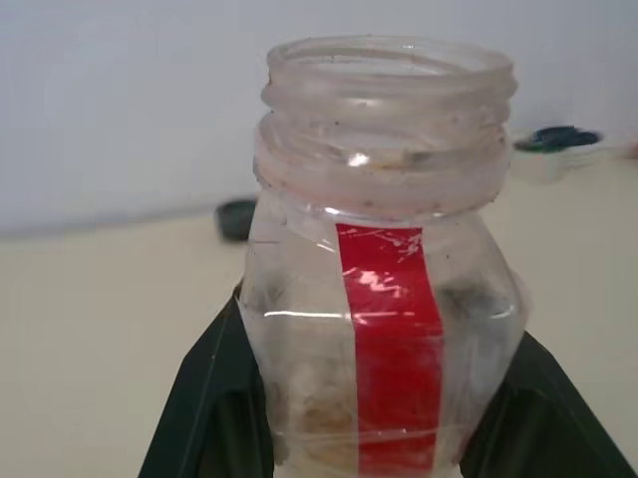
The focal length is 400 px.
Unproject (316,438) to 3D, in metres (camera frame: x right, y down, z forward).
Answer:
(0.000, 0.033, 0.066)

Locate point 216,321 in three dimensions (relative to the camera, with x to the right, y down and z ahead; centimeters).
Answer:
(-1.9, 1.5, 7.5)

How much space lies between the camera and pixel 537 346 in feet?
0.240

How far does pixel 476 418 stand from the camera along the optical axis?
0.065 m

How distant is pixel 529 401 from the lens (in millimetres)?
62

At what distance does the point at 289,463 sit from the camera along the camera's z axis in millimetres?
70

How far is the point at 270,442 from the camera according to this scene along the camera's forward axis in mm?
68

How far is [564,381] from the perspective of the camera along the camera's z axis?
2.60 inches

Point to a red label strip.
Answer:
[389, 318]

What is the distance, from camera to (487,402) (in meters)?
0.064

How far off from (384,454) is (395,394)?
12mm

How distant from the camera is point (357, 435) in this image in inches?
2.54
